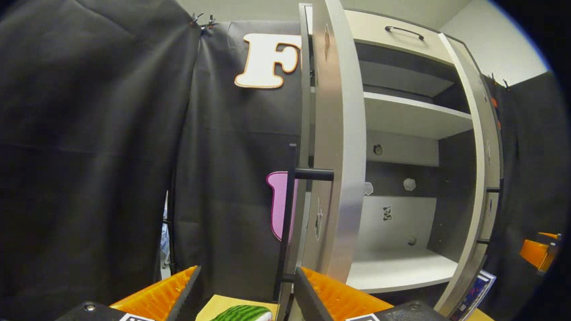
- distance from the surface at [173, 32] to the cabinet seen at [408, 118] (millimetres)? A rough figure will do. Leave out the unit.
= 833
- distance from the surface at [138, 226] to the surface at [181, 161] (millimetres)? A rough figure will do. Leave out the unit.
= 280
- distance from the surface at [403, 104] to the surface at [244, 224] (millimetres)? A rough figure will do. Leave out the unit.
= 627
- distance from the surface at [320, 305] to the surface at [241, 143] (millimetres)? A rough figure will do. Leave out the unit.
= 678
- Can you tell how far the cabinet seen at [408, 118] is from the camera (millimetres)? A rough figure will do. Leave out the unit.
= 507
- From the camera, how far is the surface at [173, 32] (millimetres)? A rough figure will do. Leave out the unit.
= 584
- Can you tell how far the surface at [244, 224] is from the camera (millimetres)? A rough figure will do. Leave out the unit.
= 692
